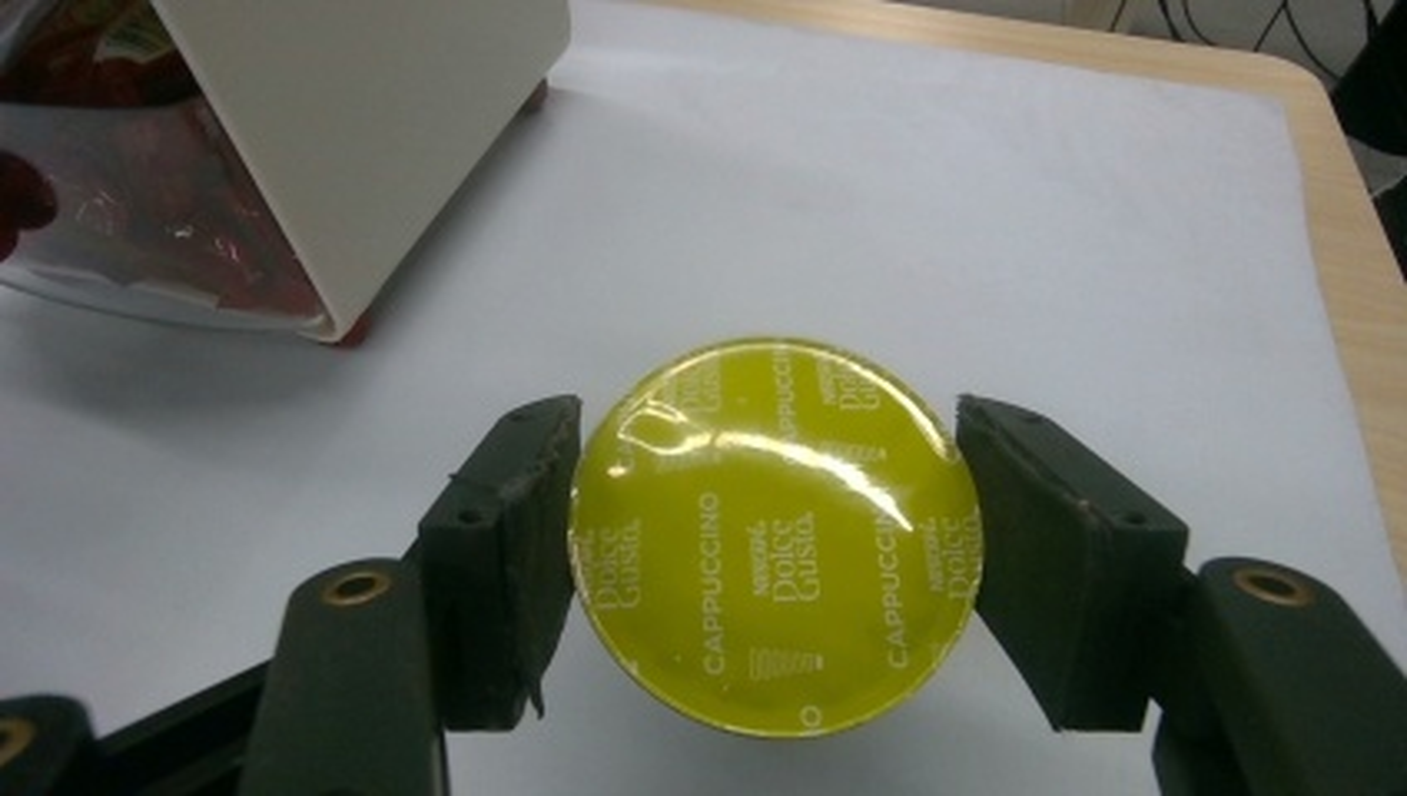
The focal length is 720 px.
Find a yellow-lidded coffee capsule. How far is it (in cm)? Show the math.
Location: (778, 522)
Edges: (572, 537), (980, 537)
Size in the image = 980 - 572 = 408 px
Actual size: about 5.0 cm
Distance = focal length * actual size / size in the image = 720 * 5.0 / 408 = 8.8 cm
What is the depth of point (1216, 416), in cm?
19.1
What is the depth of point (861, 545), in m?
0.09
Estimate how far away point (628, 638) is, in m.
0.08
